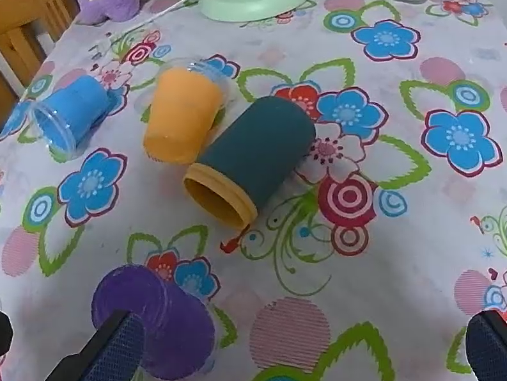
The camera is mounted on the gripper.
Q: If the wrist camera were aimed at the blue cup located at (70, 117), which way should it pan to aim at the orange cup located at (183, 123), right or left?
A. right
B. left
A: A. right
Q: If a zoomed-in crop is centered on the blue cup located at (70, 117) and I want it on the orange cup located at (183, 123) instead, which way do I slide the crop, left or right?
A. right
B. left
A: A. right
